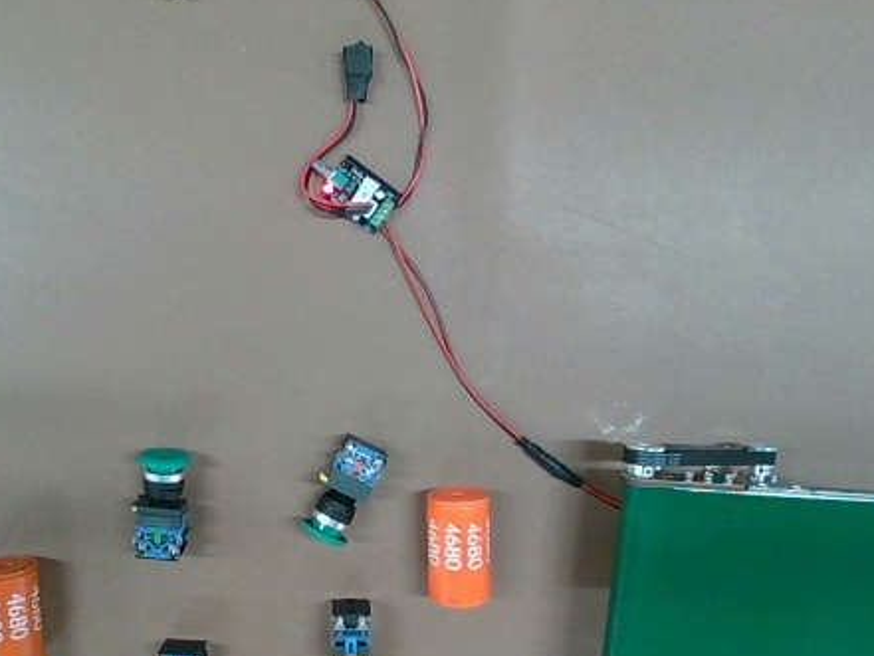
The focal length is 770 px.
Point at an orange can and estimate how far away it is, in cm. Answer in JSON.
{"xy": [6, 583], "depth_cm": 54.9}
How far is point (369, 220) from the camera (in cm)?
55.0
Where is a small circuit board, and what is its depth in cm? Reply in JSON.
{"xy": [353, 187], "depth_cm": 54.5}
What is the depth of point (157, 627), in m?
0.602
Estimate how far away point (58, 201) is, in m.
0.549
